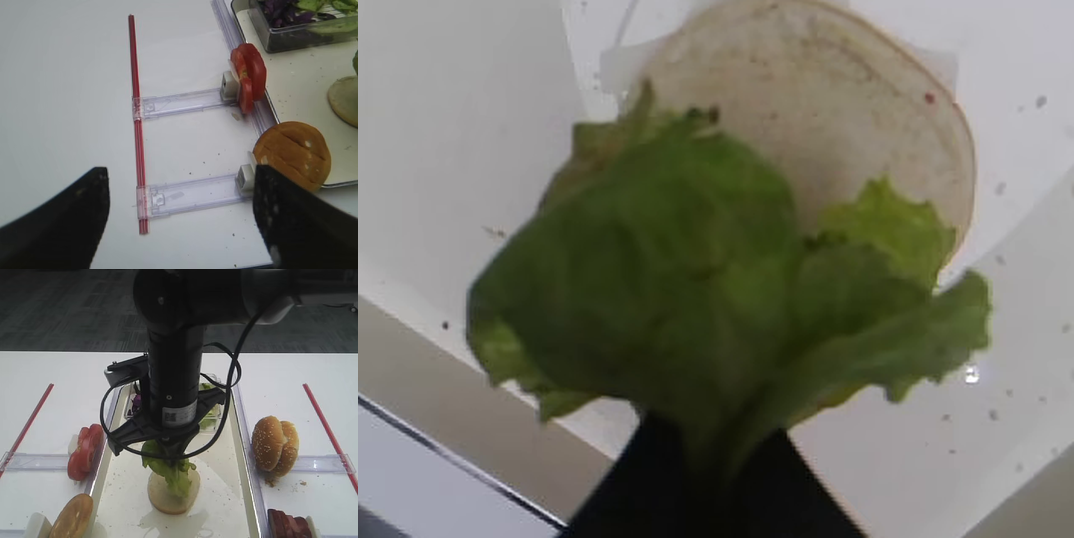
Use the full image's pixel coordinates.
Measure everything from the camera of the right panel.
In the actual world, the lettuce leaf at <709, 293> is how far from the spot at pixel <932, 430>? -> 16.2 centimeters
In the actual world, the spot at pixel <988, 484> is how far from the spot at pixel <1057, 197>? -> 9.0 centimeters
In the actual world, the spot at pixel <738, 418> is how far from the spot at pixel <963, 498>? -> 17.3 centimeters
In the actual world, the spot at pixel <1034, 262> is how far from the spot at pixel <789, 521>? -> 15.6 centimeters
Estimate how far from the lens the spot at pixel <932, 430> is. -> 24.1 centimeters
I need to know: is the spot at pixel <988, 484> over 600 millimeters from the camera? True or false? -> False
